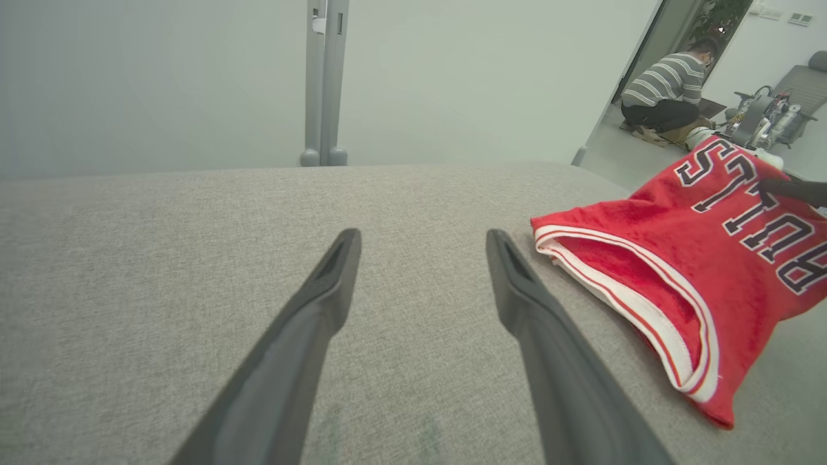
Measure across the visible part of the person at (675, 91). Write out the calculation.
True span ≈ 53.1 cm
Edges: (653, 65), (696, 117)
Span in pixels = √((696 − 653)² + (117 − 65)²) = 67 px
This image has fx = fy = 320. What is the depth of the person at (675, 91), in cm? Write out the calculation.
Distance from the camera = focal length × true span ÷ span in pixels = 320 × 53.1 ÷ 67 = 253.6 cm
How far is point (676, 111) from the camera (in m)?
2.379
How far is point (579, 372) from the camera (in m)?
0.064
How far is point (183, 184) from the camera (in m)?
0.274
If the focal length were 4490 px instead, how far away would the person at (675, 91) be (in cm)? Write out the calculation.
Distance from the camera = focal length × true span ÷ span in pixels = 4490 × 53.1 ÷ 67 = 3558.5 cm
